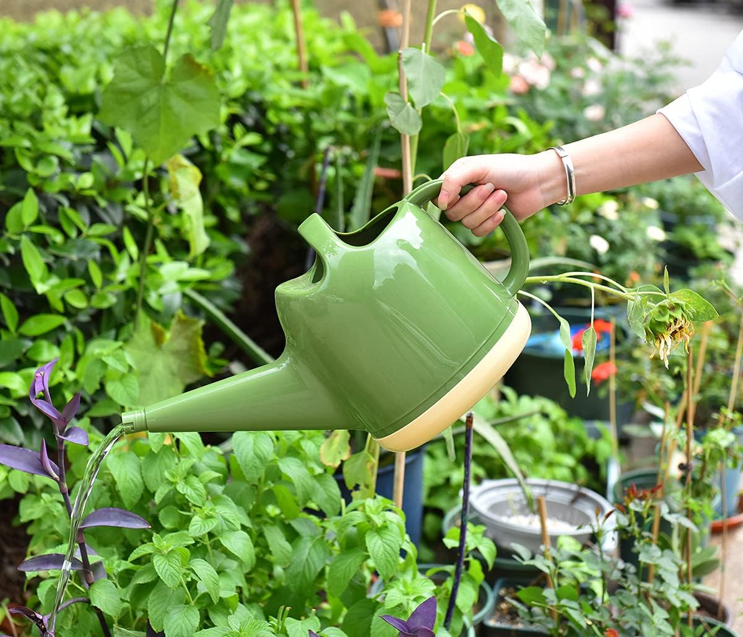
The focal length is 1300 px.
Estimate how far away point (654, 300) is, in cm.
131.5
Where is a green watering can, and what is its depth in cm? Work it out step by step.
Position in the image: (374, 338)
Opposite edges: (127, 429), (526, 263)
Apparent span = √((526 - 127)² + (429 - 263)²) = 432 px
Physical span ≈ 41.9 cm
Depth = focal length · physical span / apparent span = 1300 · 41.9 / 432 = 126.1 cm
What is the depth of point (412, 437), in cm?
127.7
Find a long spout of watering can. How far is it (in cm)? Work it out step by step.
Position in the image: (246, 405)
Opposite edges: (121, 416), (328, 396)
Apparent span = √((328 - 121)² + (416 - 396)²) = 208 px
Physical span ≈ 20.7 cm
Depth = focal length · physical span / apparent span = 1300 · 20.7 / 208 = 129.4 cm
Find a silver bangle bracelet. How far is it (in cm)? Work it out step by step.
Position in the image: (567, 174)
Opposite edges: (561, 146), (571, 203)
Apparent span = √((571 - 561)² + (203 - 146)²) = 58 px
Physical span ≈ 6.1 cm
Depth = focal length · physical span / apparent span = 1300 · 6.1 / 58 = 136.7 cm
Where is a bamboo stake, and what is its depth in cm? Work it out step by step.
Position in the image: (690, 461)
Opposite edges: (690, 345), (690, 626)
Apparent span = 626 - 345 = 281 px
Physical span ≈ 36.5 cm
Depth = focal length · physical span / apparent span = 1300 · 36.5 / 281 = 168.9 cm
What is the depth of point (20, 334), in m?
1.812
